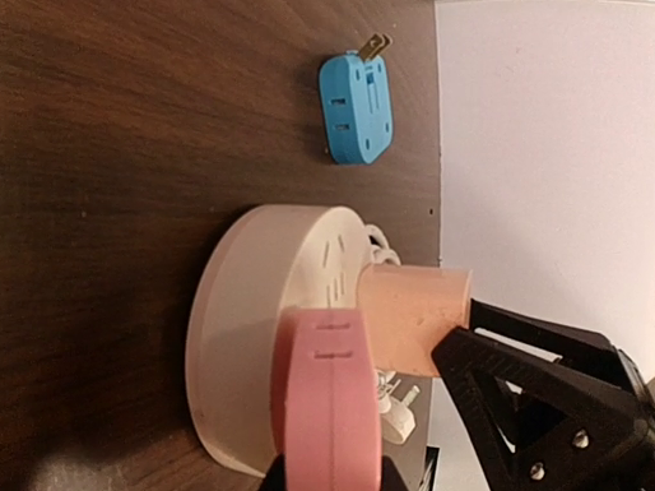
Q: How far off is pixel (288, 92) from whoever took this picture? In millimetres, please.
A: 170 millimetres
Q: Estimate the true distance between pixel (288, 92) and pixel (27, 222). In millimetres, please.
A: 122 millimetres
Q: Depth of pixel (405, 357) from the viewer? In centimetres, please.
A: 15.6 centimetres
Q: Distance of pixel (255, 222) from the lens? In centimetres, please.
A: 12.6 centimetres
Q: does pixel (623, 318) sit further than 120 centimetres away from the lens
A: no
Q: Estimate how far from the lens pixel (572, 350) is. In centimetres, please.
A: 16.1 centimetres
